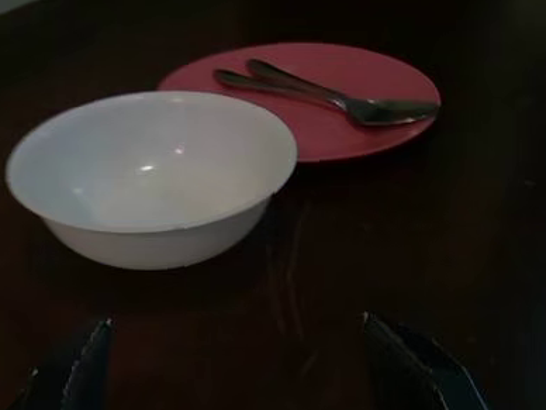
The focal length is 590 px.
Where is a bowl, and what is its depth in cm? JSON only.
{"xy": [154, 179], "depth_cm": 37.3}
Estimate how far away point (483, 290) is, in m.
0.29
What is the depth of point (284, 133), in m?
0.34
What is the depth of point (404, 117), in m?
0.42
